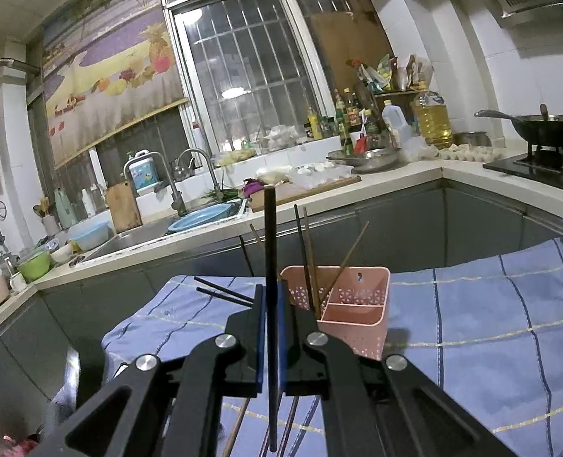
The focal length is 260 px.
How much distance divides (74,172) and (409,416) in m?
1.830

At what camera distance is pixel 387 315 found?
290 mm

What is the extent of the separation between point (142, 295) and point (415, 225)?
1.034m

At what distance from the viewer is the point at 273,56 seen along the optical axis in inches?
50.81

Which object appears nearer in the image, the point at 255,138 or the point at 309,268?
the point at 309,268

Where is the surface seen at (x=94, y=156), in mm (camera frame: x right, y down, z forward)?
(-1137, -442, 1198)

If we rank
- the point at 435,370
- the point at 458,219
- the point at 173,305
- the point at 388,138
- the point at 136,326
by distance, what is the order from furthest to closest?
1. the point at 388,138
2. the point at 458,219
3. the point at 173,305
4. the point at 136,326
5. the point at 435,370

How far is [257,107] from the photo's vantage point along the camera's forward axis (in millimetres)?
1379

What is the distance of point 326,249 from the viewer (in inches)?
31.91

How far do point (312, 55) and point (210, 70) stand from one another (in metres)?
0.612

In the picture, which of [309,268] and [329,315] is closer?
[329,315]

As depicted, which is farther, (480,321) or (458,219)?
(458,219)

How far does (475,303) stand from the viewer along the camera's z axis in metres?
0.325

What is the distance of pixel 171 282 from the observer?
69.5 centimetres

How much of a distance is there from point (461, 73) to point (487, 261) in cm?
101.8

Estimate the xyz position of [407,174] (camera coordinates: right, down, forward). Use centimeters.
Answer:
(43.1, -18.2, 77.7)

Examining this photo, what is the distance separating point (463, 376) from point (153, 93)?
1.615 meters

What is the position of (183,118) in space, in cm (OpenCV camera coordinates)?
(-52.6, -59.8, 121.4)

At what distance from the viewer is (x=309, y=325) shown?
8.4 cm

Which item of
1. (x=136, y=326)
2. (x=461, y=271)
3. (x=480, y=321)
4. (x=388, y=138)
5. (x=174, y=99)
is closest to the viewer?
(x=480, y=321)

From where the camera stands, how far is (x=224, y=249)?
798 mm

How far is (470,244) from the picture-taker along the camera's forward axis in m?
0.698

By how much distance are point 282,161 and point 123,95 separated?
1017 millimetres
